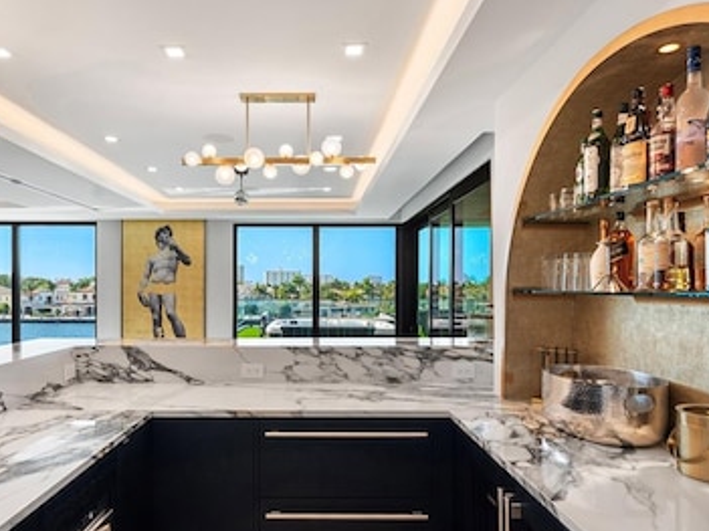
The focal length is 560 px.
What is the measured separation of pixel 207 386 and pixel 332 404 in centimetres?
78

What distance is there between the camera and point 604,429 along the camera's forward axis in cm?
182

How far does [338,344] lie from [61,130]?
2.63 metres

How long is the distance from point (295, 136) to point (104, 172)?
7.03ft

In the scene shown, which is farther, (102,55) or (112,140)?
(112,140)

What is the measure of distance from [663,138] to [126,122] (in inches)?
127

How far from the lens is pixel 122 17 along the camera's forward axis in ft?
7.34

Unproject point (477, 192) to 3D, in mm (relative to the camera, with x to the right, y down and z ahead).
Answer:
(949, -568, 4544)

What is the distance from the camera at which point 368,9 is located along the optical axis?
7.56 feet

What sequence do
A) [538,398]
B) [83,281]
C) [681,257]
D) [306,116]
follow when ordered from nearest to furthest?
1. [681,257]
2. [538,398]
3. [306,116]
4. [83,281]

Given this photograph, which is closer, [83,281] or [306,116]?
[306,116]

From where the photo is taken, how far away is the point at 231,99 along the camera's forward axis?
3328mm

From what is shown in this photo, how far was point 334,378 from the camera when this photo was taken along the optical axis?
289cm

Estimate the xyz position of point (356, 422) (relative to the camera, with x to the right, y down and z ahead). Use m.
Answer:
(0.00, 0.66, 2.31)

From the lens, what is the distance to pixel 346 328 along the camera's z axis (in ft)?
28.1

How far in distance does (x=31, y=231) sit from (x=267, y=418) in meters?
6.99

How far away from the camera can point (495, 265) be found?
103 inches

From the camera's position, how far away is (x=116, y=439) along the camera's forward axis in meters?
1.84

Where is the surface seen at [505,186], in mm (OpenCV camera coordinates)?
(669, -352, 2611)

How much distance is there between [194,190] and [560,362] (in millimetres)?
4917

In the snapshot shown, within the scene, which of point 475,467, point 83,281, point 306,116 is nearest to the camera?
point 475,467

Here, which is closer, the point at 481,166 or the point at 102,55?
the point at 102,55

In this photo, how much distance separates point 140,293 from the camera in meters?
7.67
